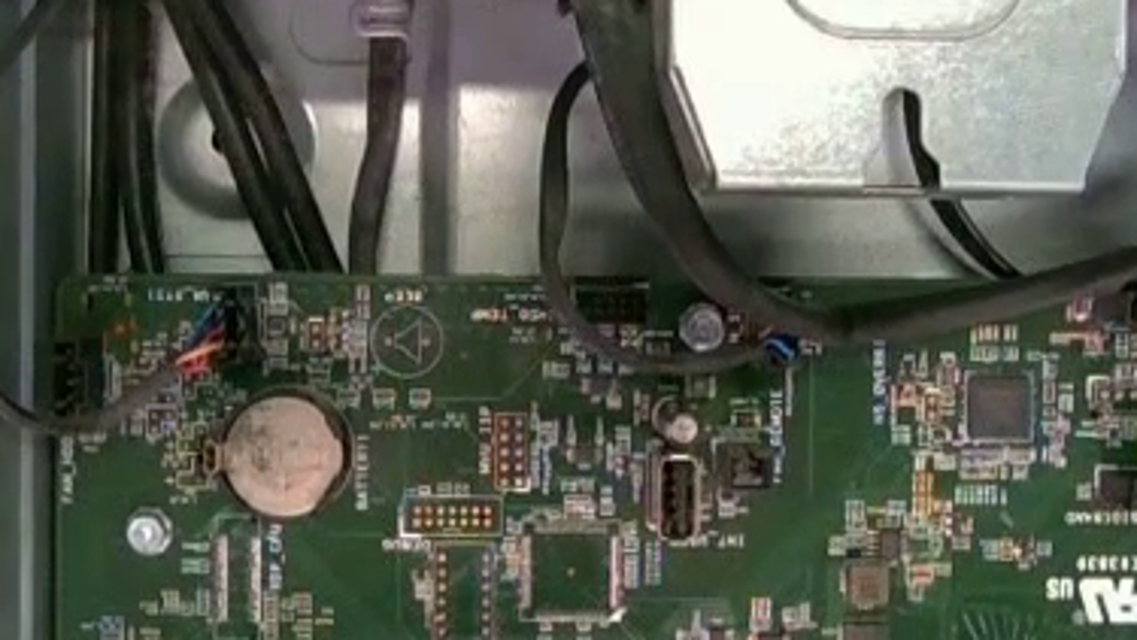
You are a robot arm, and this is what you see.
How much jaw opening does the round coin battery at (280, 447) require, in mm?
22 mm
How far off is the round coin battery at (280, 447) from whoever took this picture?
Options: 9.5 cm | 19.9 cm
19.9 cm
